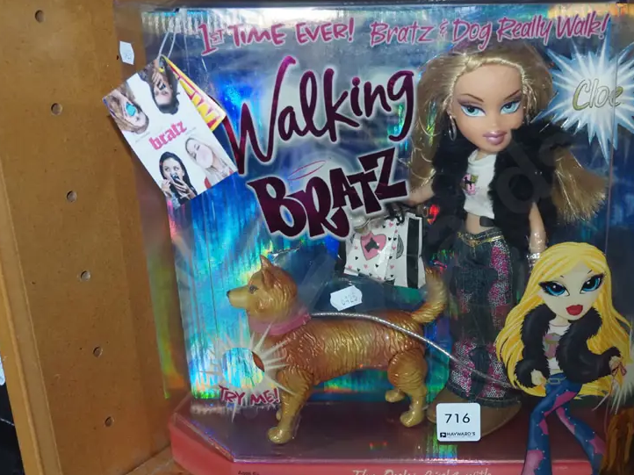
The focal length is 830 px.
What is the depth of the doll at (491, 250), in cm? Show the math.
Edges: (469, 47), (504, 426)
Real size: about 24.5 cm
Size in the image = sqrt((504 - 469)^2 + (426 - 47)^2) = 381 px
Depth = focal length * real size / size in the image = 830 * 24.5 / 381 = 53.4 cm
